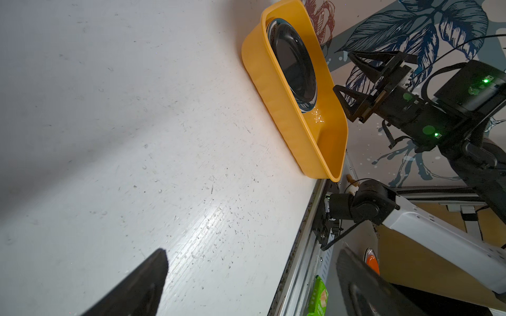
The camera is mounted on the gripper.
Question: Can you say whether moving the gripper left would take it away from the mustard-yellow plastic bin at pixel [273, 90]? Answer yes or no.
Answer: yes

Question: Tell me: which way should the gripper move sideways to line up with the black plate at pixel [294, 62], left or right?
Answer: right

